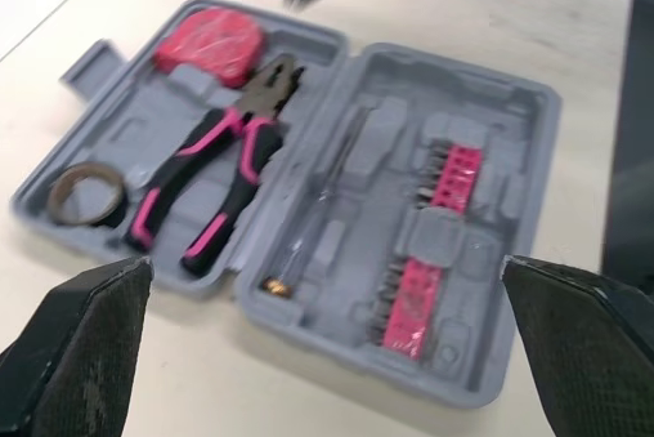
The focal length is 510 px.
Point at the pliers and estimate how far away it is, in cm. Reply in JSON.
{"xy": [210, 154], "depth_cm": 27.9}
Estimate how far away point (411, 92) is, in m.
0.31
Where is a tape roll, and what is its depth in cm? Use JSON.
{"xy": [84, 194], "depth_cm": 26.7}
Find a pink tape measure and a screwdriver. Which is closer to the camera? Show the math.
Pink tape measure: at (213, 44), depth ≈ 31.7 cm
Screwdriver: at (326, 194), depth ≈ 26.3 cm
Depths: 26.3 < 31.7
Closer: screwdriver
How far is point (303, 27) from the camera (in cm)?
32.7
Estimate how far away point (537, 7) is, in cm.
36.7
